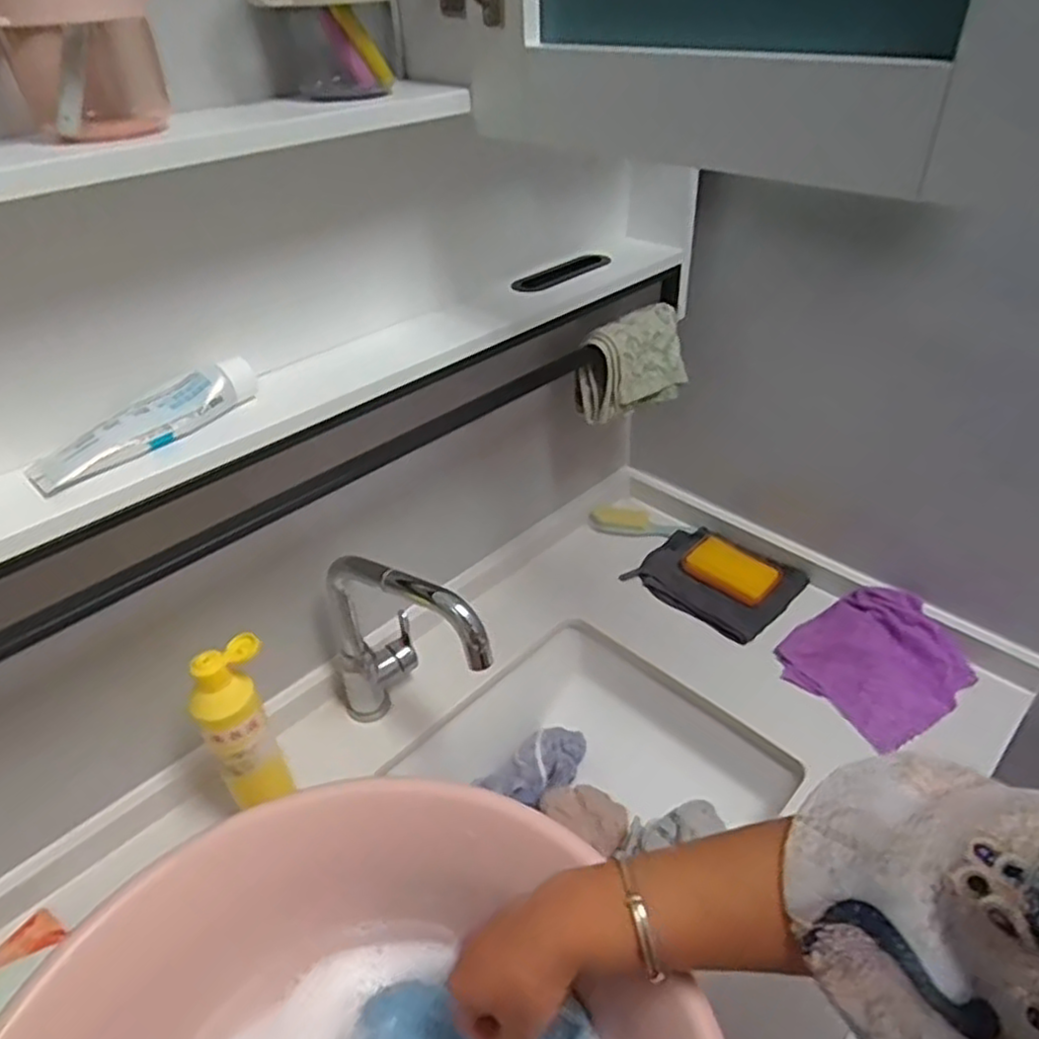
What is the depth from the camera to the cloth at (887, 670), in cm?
82.4
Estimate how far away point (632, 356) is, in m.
0.82
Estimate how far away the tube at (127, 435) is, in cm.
52.2
